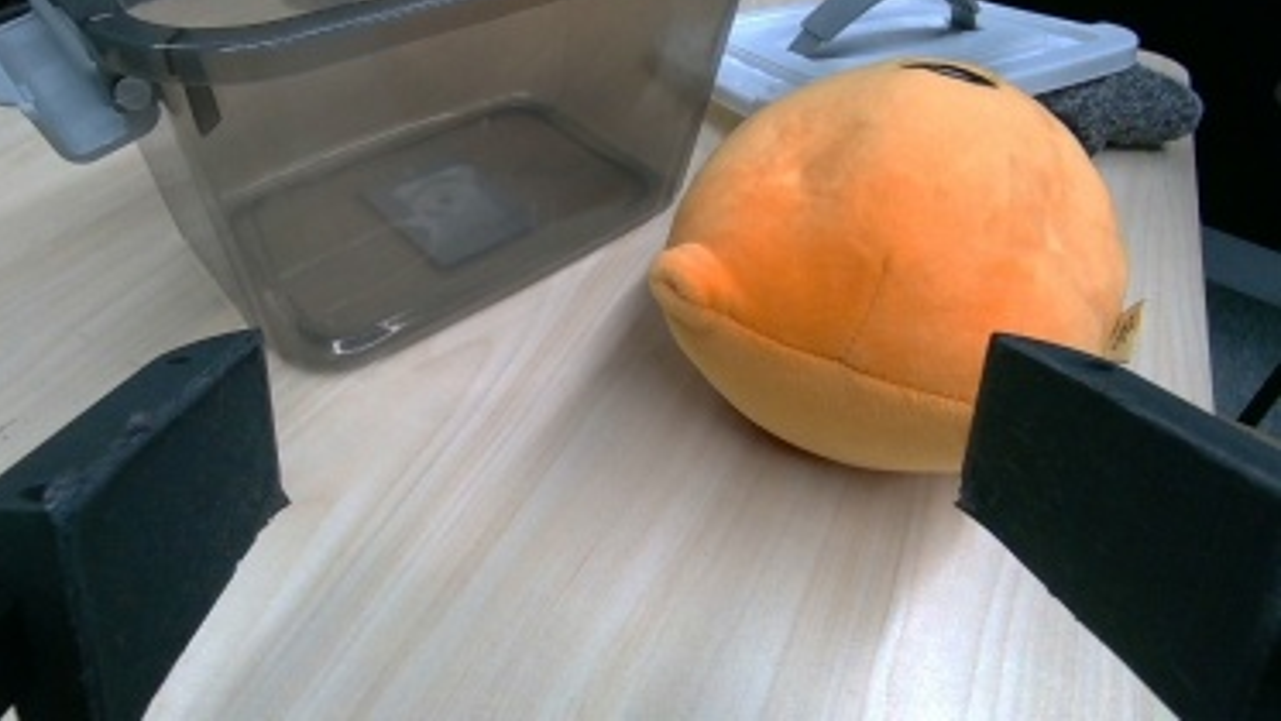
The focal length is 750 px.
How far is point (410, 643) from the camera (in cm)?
19.7
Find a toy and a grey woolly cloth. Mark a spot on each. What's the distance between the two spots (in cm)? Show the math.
Toy: at (894, 231), depth ≈ 18.2 cm
Grey woolly cloth: at (1131, 111), depth ≈ 37.7 cm
Gap across the image ≈ 22.7 cm
Depth gap = 37.7 - 18.2 = 19.5 cm
Distance = √(gap across the image² + depth gap²) = √(22.7² + 19.5²) = 29.9 cm
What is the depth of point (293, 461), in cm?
23.6
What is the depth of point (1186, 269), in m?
0.32
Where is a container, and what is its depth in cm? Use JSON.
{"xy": [400, 77], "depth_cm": 20.0}
